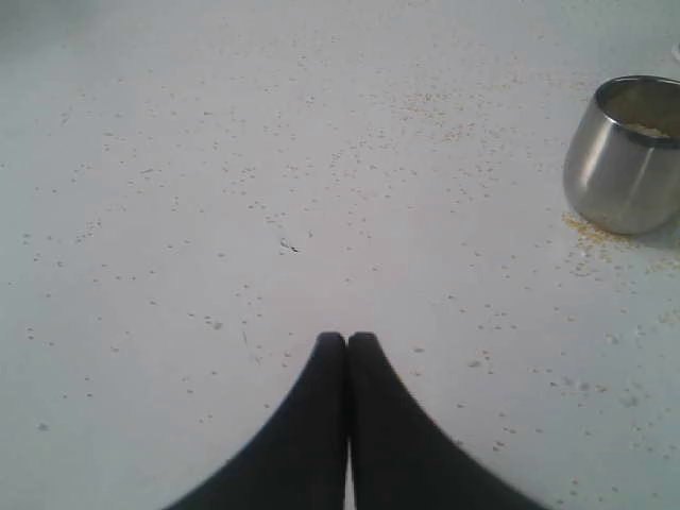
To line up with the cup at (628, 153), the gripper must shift right.
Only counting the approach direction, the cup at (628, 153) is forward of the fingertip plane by 0.178 m.
